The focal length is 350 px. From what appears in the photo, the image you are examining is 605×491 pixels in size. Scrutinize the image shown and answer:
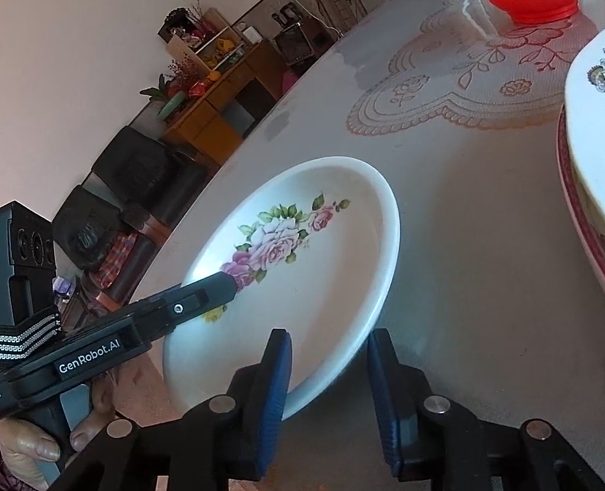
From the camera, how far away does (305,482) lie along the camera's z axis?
0.362 feet

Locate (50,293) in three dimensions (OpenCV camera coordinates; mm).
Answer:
(-166, 31, 180)

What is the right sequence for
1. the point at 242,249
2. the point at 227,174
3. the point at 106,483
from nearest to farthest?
the point at 106,483 < the point at 242,249 < the point at 227,174

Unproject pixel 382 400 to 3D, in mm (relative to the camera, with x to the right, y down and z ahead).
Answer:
(21, 41, 82)

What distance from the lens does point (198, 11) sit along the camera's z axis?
8.662ft

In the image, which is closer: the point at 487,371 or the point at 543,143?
the point at 487,371

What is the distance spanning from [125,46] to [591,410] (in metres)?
3.411

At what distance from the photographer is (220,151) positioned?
2602mm

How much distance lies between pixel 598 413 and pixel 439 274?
84mm

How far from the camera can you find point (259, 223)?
220 mm

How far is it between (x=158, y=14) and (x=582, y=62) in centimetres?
353.1

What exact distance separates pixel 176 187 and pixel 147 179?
0.292 metres

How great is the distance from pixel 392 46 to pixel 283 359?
36.4 cm

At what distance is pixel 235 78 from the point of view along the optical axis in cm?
258.7

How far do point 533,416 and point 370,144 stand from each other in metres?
0.193

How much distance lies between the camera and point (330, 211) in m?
0.187

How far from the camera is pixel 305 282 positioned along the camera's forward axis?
0.172 m

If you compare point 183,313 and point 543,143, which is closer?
point 543,143

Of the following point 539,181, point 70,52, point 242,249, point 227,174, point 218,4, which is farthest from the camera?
point 218,4

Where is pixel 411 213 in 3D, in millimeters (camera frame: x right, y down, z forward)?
(53, -16, 161)

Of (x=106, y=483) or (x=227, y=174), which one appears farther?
(x=227, y=174)

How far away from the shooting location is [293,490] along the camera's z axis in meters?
0.111

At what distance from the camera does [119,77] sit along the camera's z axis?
243.8cm
